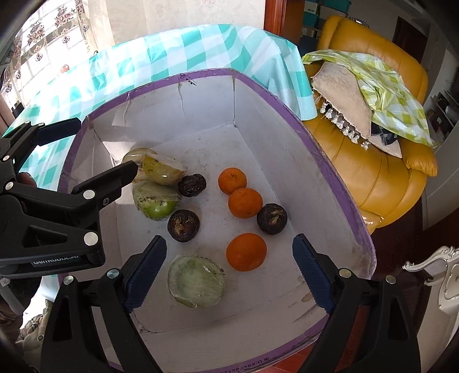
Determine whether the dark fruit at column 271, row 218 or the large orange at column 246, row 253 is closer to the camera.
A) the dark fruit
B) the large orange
B)
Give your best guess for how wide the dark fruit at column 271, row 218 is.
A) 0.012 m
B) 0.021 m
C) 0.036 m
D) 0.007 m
C)
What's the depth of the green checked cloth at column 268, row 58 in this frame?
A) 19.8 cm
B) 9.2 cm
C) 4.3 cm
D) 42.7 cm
A)
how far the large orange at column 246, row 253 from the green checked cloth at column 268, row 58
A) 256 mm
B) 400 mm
A)
